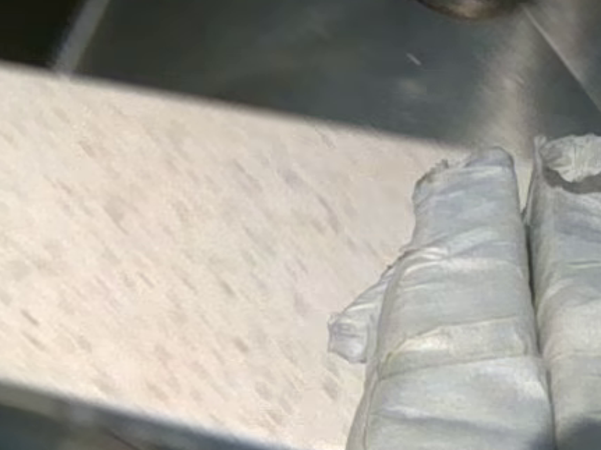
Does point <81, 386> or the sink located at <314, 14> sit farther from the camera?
The sink located at <314, 14> is more distant.
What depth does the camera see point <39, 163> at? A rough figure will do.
Estimated at 0.30 m.
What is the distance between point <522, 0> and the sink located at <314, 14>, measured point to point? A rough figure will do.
It comes to 0.14 m.
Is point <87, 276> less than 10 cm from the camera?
No.
